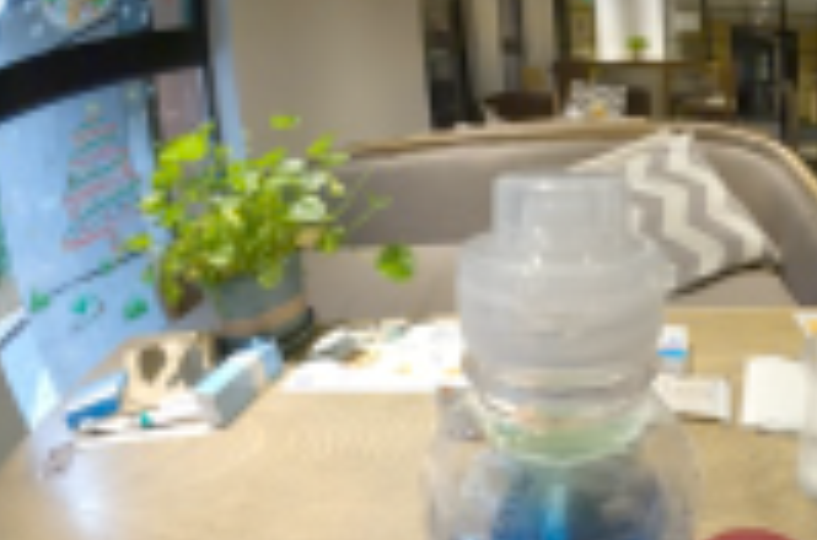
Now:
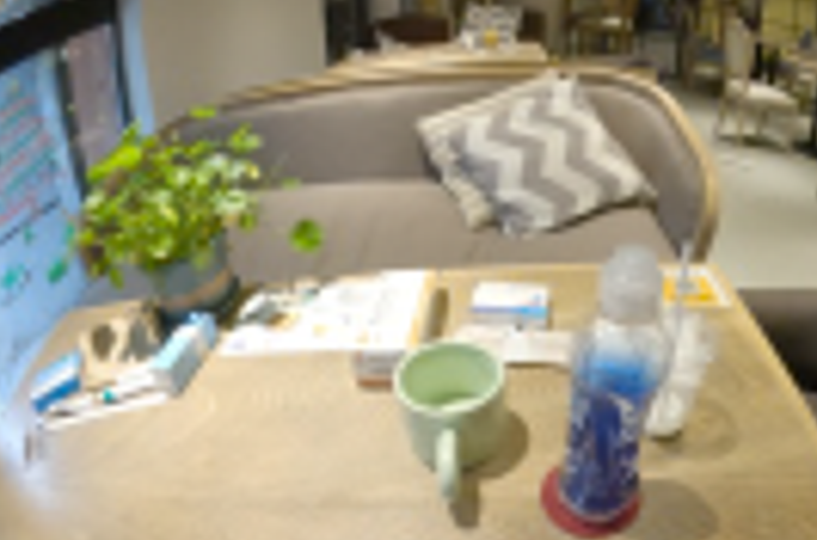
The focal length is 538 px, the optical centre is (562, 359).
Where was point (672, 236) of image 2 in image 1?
[803, 299]
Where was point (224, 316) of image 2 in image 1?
[293, 348]
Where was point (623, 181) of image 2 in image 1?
[747, 241]
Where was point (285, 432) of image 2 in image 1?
[342, 480]
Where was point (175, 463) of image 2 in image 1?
[201, 502]
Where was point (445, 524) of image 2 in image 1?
out of view
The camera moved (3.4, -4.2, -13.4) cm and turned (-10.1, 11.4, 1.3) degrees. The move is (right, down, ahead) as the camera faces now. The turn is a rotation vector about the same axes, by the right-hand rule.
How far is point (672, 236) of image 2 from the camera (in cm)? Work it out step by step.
In image 1: (803, 299)
Lens distortion: too large to triangulate
Depth ≈ 132.6 cm
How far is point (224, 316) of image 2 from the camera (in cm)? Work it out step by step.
In image 1: (293, 348)
Lens distortion: too large to triangulate
Depth ≈ 65.9 cm
